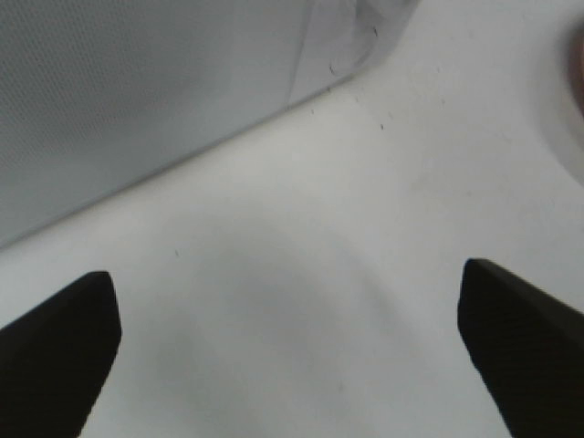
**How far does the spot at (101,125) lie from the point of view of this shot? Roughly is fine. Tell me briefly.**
208mm.

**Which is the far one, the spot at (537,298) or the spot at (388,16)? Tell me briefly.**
Looks like the spot at (388,16).

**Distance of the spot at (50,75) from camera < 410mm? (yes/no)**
yes

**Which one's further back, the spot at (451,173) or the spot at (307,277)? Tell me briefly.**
the spot at (451,173)

